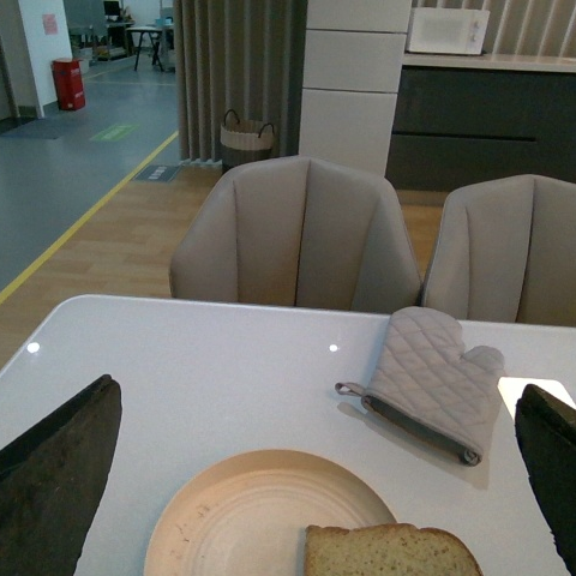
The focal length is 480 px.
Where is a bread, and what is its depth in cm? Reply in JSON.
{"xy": [388, 549], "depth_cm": 38.5}
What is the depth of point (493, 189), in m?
0.877
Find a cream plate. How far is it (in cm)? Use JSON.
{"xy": [239, 519], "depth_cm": 45.0}
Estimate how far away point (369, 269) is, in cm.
92.1
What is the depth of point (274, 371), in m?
0.646
